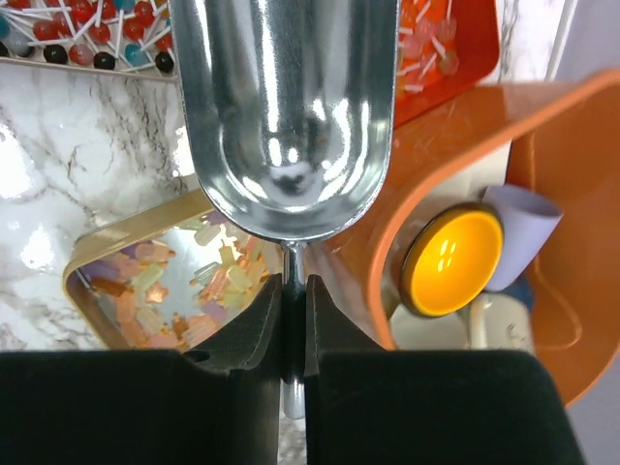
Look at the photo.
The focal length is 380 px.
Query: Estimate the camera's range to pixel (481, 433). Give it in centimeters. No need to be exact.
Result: 3 centimeters
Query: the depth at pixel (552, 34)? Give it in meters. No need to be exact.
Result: 0.43 meters
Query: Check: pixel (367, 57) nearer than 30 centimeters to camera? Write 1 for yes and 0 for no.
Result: 1
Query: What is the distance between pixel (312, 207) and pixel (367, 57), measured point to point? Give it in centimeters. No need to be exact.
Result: 4 centimeters
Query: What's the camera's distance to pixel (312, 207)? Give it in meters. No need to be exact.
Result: 0.12 meters
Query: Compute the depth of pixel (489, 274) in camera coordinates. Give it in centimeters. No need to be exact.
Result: 39 centimeters
